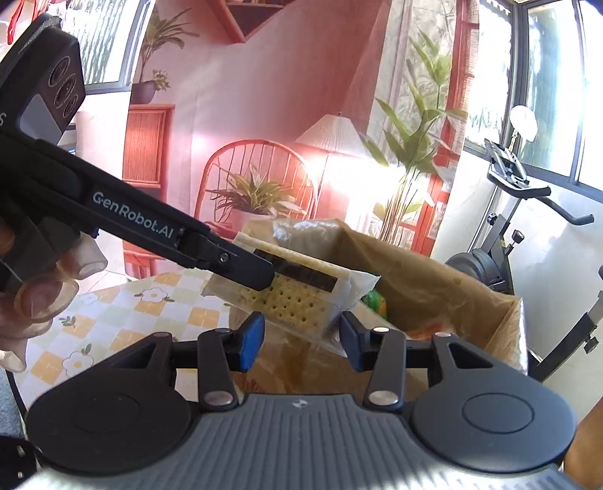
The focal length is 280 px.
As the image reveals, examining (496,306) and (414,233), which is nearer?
(496,306)

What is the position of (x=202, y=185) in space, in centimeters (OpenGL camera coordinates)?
(-33.3, 21.7, -91.6)

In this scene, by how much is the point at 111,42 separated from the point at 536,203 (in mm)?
2401

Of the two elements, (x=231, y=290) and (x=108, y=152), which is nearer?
(x=231, y=290)

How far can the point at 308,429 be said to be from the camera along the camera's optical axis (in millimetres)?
48

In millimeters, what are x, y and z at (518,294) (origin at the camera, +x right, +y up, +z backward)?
(1060, -220, -1047)

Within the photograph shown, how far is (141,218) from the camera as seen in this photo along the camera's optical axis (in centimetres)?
9.0

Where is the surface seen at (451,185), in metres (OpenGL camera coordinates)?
(0.576, 0.240, -0.940)

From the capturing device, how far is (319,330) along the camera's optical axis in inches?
5.08

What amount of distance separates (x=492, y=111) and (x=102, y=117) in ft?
7.01

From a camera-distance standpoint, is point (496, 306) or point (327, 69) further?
point (327, 69)

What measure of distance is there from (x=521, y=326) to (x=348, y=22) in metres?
0.97

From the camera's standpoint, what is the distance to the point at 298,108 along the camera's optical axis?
0.82 metres

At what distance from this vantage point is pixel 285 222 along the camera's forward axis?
35.0cm

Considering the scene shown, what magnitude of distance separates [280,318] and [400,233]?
3.150 ft

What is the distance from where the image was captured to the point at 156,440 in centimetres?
4.0

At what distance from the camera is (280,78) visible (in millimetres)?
783

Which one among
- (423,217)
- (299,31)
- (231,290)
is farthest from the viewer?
(423,217)

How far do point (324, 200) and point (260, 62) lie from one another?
0.52 metres

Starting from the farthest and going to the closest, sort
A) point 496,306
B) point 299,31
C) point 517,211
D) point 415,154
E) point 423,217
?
point 517,211 → point 423,217 → point 415,154 → point 299,31 → point 496,306

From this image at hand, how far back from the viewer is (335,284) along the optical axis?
14.1 cm

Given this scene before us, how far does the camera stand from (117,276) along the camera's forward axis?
3.495 ft

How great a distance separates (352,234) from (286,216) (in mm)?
569
